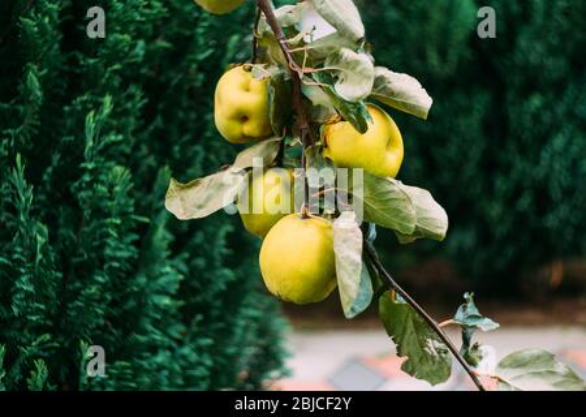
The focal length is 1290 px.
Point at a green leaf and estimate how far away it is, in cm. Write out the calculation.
Position in the image: (350, 266)
Endpoints: (344, 211), (357, 314)
Apparent size = √((357 - 344)² + (314 - 211)²) = 104 px
Actual size ≈ 9.1 cm
Depth = focal length × actual size / apparent size = 1290 × 9.1 / 104 = 112.9 cm
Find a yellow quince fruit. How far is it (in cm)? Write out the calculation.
Position in the image: (300, 259)
Endpoints: (297, 214), (300, 302)
Apparent size = √((300 - 297)² + (302 - 214)²) = 88 px
Actual size ≈ 8.1 cm
Depth = focal length × actual size / apparent size = 1290 × 8.1 / 88 = 118.7 cm
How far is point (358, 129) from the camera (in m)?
1.188
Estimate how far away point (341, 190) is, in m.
1.215
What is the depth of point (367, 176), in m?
1.196
